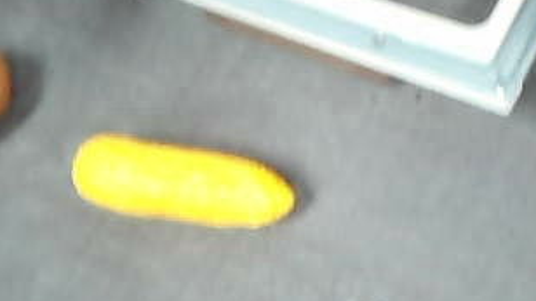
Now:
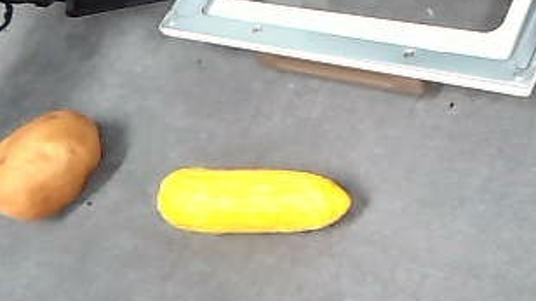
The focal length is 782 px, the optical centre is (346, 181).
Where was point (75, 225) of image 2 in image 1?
out of view
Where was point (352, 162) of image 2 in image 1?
[300, 148]
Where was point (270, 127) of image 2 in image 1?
[211, 93]
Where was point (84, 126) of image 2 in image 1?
out of view
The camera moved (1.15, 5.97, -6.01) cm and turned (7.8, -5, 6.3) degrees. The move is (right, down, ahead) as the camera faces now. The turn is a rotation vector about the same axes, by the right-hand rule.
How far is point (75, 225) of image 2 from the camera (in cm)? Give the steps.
Same point in image 1: out of view, so can't triangulate
Depth by eye ≈ 58.5 cm
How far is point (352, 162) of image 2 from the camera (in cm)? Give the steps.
Same point in image 1: (300, 148)
Lens distortion: small
Corrected for the turn = (300, 148) rotated by (-7.8, 5, -6.3) degrees = (371, 256)
Parallax in y = 256 - 162 = 94 px
Pixels from centre = 256 - 181 = 75 px
Depth = (focal length · move down - pixels from centre · move ahead) / parallax = (782 · 5.97 - 75 · (-6.01)) / 94 = (4668.54 - (-450.75)) / 94 = 5119.29 / 94 = 54.5 cm
